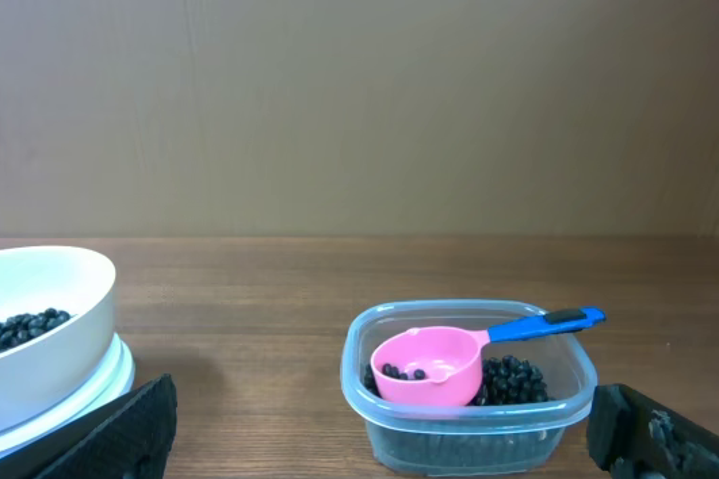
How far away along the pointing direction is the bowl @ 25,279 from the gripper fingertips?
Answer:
23.6 centimetres forward.
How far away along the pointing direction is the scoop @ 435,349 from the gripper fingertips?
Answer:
18.0 centimetres forward.
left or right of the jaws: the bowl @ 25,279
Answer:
Left.
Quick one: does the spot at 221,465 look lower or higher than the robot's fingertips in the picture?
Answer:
Lower.
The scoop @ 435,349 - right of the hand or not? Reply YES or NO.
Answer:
YES
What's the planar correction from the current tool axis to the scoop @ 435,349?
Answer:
3.1 centimetres right, 12.7 centimetres down.
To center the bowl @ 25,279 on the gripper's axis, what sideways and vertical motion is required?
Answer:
29.9 centimetres left, 10.3 centimetres down.
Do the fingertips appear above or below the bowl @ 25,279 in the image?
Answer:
Below.
